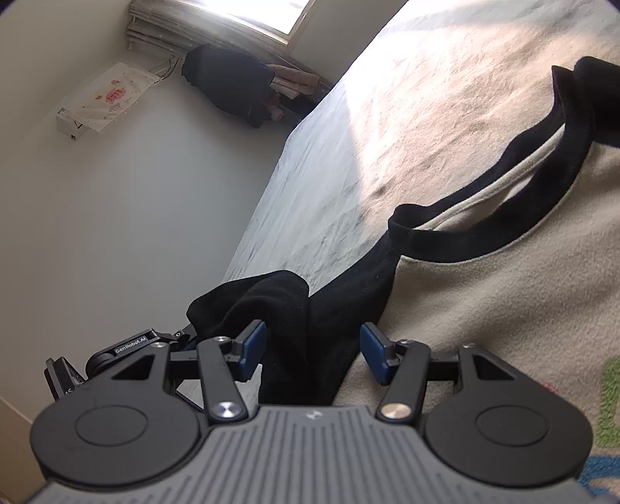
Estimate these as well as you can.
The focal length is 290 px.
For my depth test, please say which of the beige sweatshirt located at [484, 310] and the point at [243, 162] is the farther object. the point at [243, 162]
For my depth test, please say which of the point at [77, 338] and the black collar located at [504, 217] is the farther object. the point at [77, 338]
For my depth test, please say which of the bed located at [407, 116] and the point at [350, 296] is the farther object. the bed located at [407, 116]
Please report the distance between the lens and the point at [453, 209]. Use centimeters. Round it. about 16 cm
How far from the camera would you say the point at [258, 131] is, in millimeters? about 2358 mm
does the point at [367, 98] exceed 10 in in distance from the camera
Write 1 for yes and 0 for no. 1
